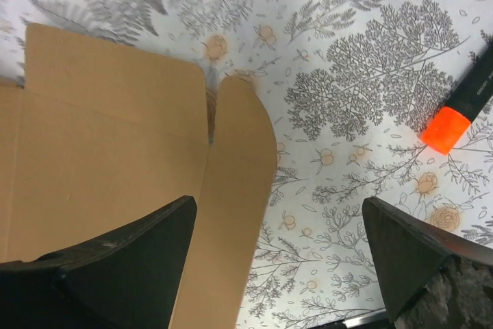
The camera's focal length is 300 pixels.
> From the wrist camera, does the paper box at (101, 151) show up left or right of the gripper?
Confirmed: left.
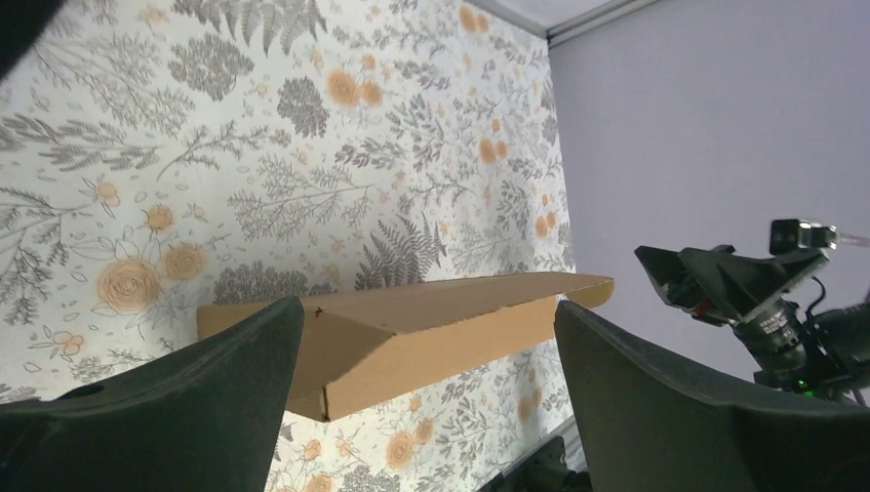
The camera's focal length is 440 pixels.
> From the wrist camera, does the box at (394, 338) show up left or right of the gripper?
Confirmed: left.
